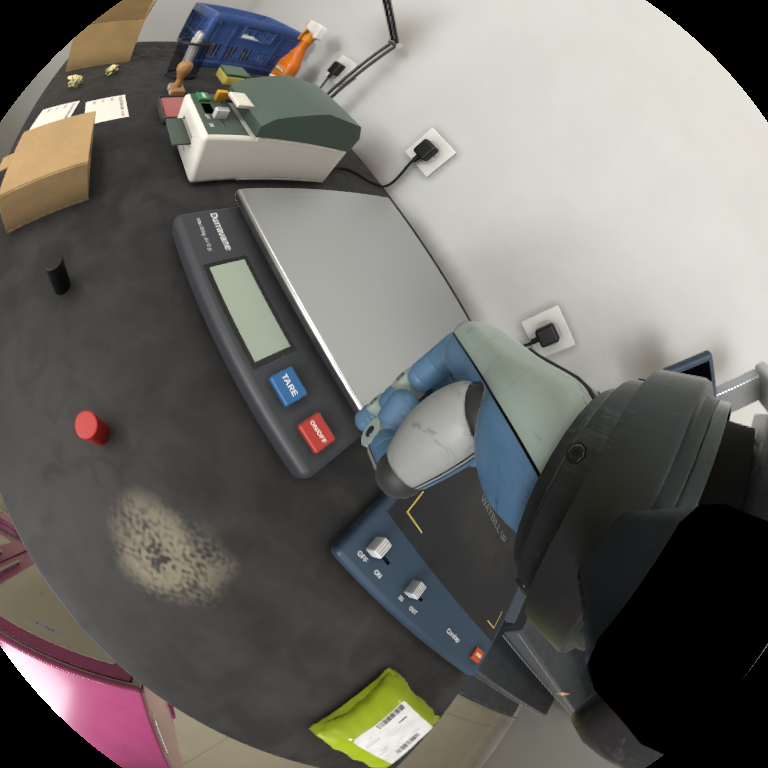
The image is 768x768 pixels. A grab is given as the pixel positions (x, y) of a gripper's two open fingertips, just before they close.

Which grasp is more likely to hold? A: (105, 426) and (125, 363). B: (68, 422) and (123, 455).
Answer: B

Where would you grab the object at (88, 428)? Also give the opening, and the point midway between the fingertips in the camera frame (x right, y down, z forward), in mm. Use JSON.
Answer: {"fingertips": [[87, 456], [107, 406]], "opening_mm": 40, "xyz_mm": [-201, 33, 120]}

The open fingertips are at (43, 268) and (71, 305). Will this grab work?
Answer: Yes

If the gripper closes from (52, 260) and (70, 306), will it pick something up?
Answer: Yes

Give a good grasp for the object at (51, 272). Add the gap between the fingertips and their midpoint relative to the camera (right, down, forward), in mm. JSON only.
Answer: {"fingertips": [[43, 294], [78, 269]], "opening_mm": 41, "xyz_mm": [-271, -86, 107]}

